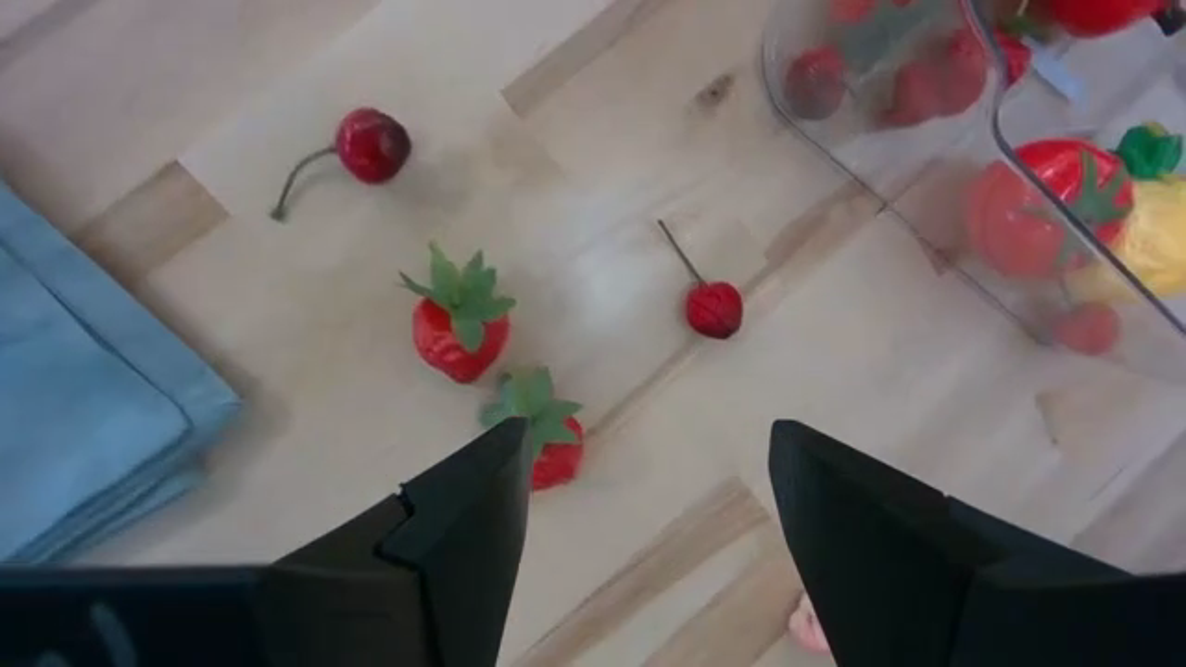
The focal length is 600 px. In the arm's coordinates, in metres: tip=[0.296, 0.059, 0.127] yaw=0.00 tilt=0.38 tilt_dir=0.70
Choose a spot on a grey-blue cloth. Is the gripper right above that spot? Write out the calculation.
Grey-blue cloth: at (117, 406)
Going straight down, the gripper lands at: (530, 357)
Offset right in the picture ≈ -0.131 m
Offset up in the picture ≈ -0.009 m
Picture right, in the arm's axes = (cos(yaw), sin(yaw)) = (cos(0.00), sin(0.00)) = (1.000, 0.000)
Picture up, in the arm's axes = (-sin(yaw), cos(yaw)) = (0.000, 1.000)
Move = offset right × picture right + offset up × picture up = -0.131 × (1.000, 0.000) + (-0.009) × (0.000, 1.000) = (-0.131, -0.009) m
New position = tip + move = (0.296, 0.059) + (-0.131, -0.009) = (0.165, 0.050) m
Distance to move = √((-0.131)² + (-0.009)²) = 0.131 m
Lined up (within 0.02 m)? 0.131 ≥ 0.02, so no
